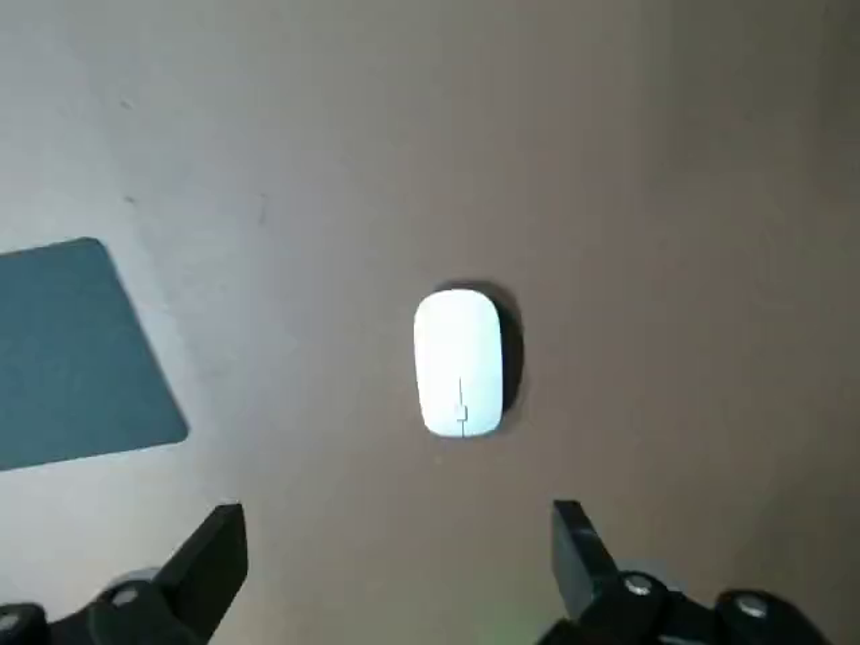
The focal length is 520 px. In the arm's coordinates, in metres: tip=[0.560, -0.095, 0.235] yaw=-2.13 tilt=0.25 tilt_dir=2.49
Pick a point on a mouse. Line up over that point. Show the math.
Mouse: at (460, 362)
Going straight down, the gripper lands at: (427, 288)
Gap right in the image: about 0.023 m
Gap up in the image: about -0.047 m
Image right, in the arm's axes = (cos(yaw), sin(yaw)) = (cos(-2.13), sin(-2.13)) = (-0.531, -0.848)
Image up, in the arm's axes = (-sin(yaw), cos(yaw)) = (0.848, -0.531)
Move = gap right * image right + gap up * image up = 0.023 * (-0.531, -0.848) + (-0.047) * (0.848, -0.531) = (-0.052, 0.005) m
New position = tip + move = (0.560, -0.095) + (-0.052, 0.005) = (0.508, -0.090) m
Distance to move = sqrt((-0.052)^2 + 0.005^2) = 0.052 m
Lined up before the move (within 0.02 m)? 0.052 >= 0.02, so no
